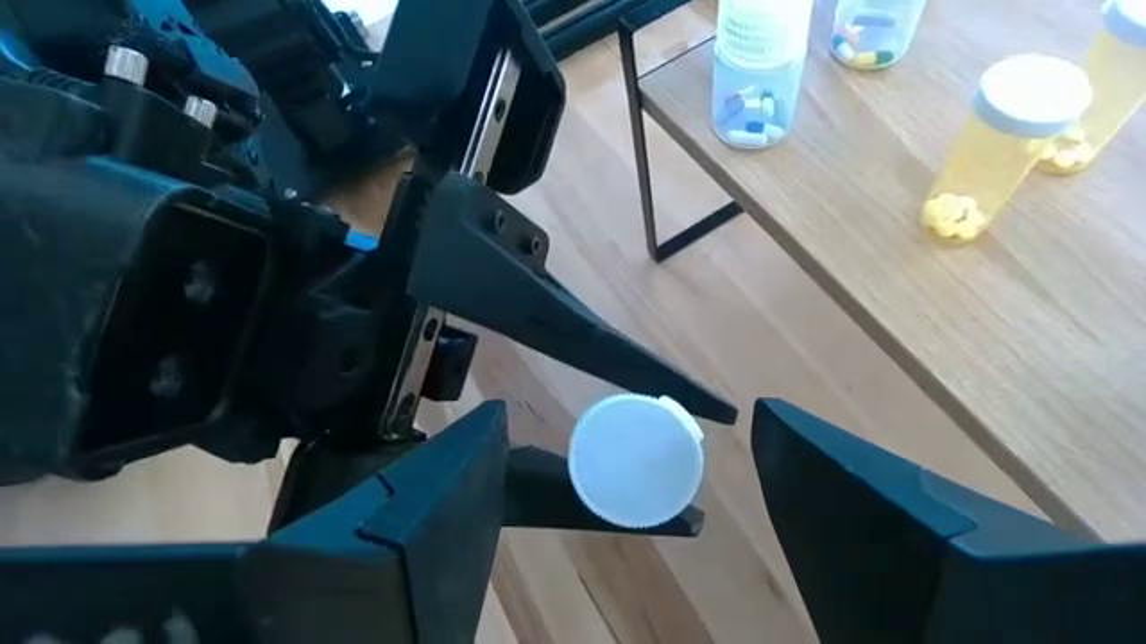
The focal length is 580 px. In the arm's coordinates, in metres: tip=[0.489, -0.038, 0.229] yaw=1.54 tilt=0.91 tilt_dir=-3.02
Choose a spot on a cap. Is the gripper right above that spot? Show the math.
Cap: pixel (636, 462)
Where the gripper would land: (643, 426)
Offset right in the picture ≈ -0.003 m
Offset up in the picture ≈ -0.006 m
Picture right, in the arm's axes = (cos(yaw), sin(yaw)) = (cos(1.54), sin(1.54)) = (0.031, 1.000)
Picture up, in the arm's axes = (-sin(yaw), cos(yaw)) = (-1.000, 0.031)
Move = offset right · picture right + offset up · picture up = -0.003 · (0.031, 1.000) + (-0.006) · (-1.000, 0.031) = (0.006, -0.003) m
Goal = tip + move = (0.489, -0.038) + (0.006, -0.003) = (0.495, -0.041) m
Length of the move = √(0.006² + (-0.003)²) = 0.007 m
Lined up (within 0.02 m)? 0.007 < 0.02, so yes
